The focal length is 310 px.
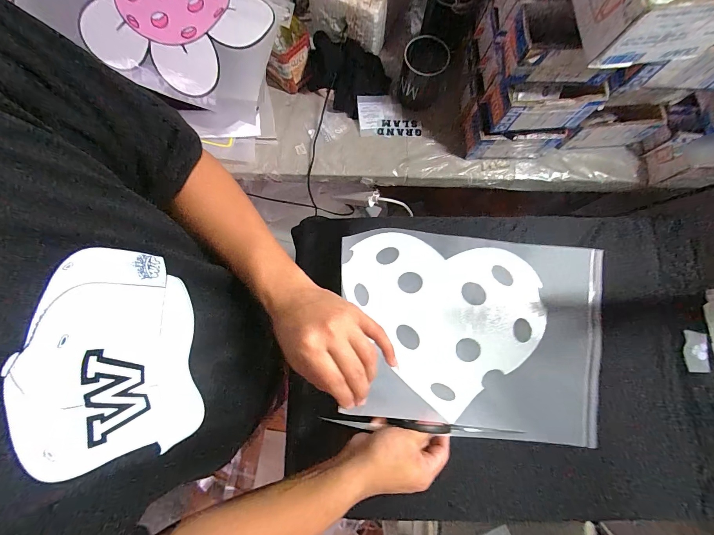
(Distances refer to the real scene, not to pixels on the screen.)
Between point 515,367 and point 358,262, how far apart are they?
0.260 metres

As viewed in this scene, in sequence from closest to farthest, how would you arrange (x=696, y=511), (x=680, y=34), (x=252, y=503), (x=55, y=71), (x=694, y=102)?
(x=55, y=71), (x=252, y=503), (x=680, y=34), (x=696, y=511), (x=694, y=102)

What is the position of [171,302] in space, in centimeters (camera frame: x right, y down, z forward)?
(-15.5, 2.9, 25.9)

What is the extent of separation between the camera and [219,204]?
0.330 meters

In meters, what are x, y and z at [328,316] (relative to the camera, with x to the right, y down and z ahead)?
(-0.027, 0.046, 0.292)

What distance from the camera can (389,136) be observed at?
24.91 inches

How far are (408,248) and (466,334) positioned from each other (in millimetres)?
146

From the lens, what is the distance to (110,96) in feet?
0.800

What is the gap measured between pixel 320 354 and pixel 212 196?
0.657 ft

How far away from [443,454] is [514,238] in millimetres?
306

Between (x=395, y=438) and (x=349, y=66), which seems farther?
(x=349, y=66)

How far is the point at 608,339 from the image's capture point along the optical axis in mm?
454

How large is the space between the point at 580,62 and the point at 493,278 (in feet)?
1.042

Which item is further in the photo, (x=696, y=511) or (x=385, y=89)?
(x=385, y=89)

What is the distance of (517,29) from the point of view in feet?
1.441

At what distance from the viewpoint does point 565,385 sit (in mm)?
425

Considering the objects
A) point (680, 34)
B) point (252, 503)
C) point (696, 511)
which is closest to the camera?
point (252, 503)

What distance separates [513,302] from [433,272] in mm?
117

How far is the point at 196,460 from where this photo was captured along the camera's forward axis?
0.291 meters

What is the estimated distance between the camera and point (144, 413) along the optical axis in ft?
0.709

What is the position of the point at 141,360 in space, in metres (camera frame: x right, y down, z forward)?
(-0.160, 0.069, 0.231)

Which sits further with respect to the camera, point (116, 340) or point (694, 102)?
point (694, 102)

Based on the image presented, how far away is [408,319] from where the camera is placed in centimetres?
42.2
